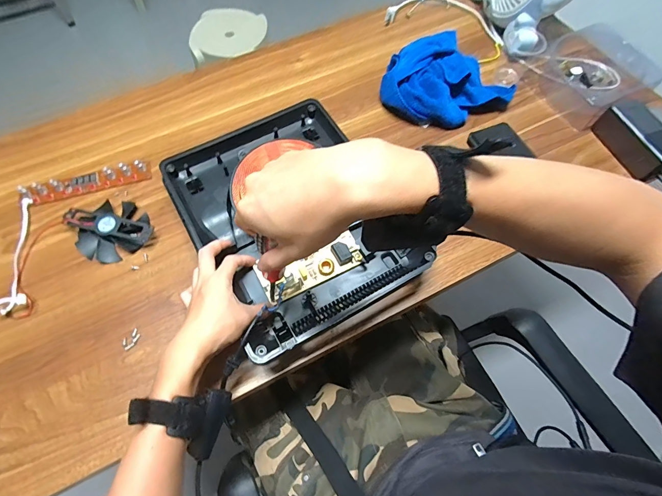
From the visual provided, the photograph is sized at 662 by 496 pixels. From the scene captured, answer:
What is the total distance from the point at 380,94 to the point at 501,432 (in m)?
0.613

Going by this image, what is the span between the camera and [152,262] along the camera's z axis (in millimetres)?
494

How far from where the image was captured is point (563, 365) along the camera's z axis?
53.8 cm

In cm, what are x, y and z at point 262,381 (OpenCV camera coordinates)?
(-8.8, 17.1, 42.7)

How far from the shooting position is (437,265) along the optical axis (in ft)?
1.680

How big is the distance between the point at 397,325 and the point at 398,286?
20.2cm

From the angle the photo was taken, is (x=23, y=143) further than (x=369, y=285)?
Yes

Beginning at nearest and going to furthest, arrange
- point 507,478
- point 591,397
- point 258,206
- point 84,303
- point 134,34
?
point 258,206, point 507,478, point 84,303, point 591,397, point 134,34

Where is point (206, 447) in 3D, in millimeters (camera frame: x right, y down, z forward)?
(-132, 210, 344)

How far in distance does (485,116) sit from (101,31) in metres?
2.446

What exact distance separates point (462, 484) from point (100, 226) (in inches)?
23.15

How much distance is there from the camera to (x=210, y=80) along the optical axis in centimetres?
67.4

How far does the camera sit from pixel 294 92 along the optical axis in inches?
25.98

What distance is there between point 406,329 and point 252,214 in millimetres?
465

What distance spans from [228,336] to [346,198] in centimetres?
22.3

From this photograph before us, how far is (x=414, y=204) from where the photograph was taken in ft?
0.777

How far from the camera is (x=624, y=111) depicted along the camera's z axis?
0.592m

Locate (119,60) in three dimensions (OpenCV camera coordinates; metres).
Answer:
(-1.345, -1.185, 2.185)

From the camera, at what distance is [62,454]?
14.74 inches

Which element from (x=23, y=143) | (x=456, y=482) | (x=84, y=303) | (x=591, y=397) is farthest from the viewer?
(x=23, y=143)

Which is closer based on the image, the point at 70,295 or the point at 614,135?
the point at 70,295

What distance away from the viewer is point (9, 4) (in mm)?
1897

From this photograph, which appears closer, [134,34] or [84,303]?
[84,303]
